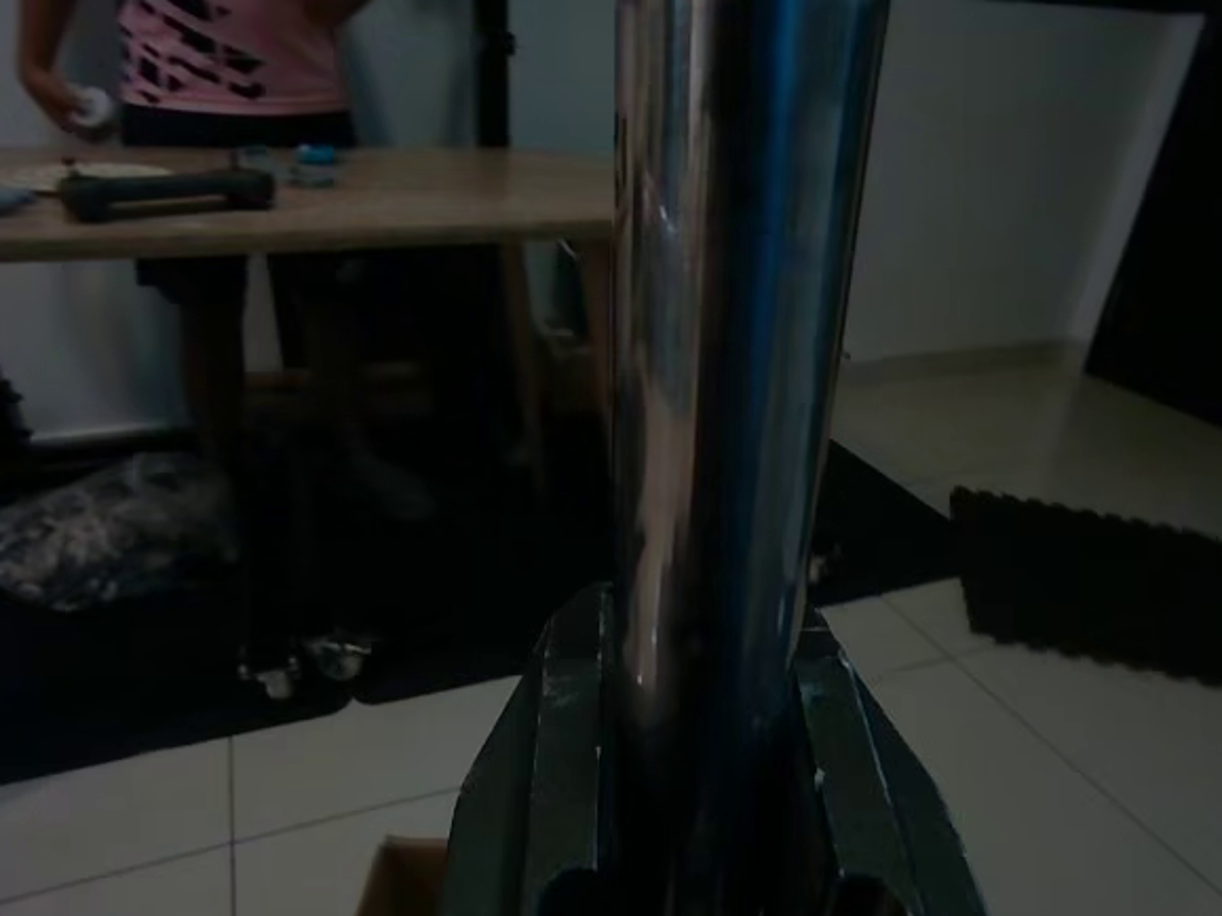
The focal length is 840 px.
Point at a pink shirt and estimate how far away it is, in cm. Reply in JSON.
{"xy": [235, 58], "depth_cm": 114.7}
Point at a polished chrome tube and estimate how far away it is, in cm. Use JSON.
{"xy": [731, 433], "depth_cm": 6.4}
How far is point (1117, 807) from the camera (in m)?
1.058
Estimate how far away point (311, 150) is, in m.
1.106
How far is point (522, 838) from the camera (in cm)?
6.6
